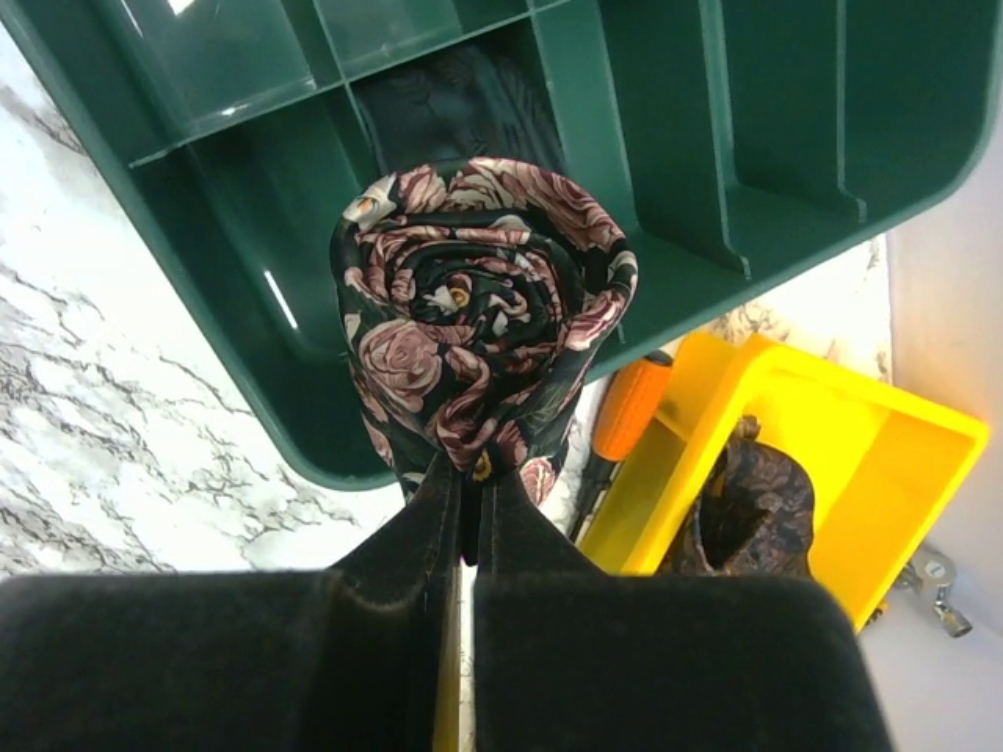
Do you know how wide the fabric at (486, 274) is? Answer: 5.7 centimeters
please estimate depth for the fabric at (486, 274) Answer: 14.0 centimeters, roughly.
